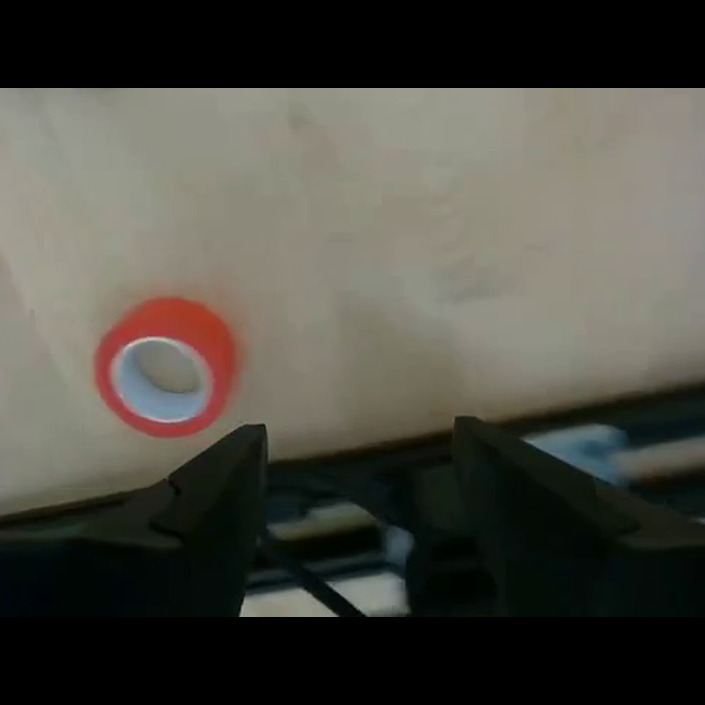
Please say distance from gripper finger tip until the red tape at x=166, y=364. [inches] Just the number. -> 5.6
